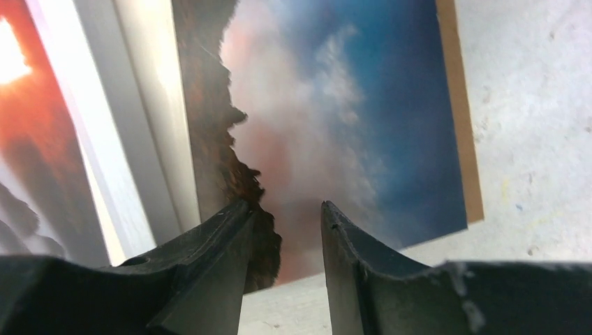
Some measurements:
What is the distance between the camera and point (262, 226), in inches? 6.2 inches
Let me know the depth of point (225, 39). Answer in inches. 5.0 inches
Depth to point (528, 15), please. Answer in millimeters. 127 millimeters
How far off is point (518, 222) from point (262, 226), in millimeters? 139 millimeters
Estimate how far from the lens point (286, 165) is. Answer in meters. 0.146 meters
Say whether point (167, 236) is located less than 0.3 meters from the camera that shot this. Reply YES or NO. YES
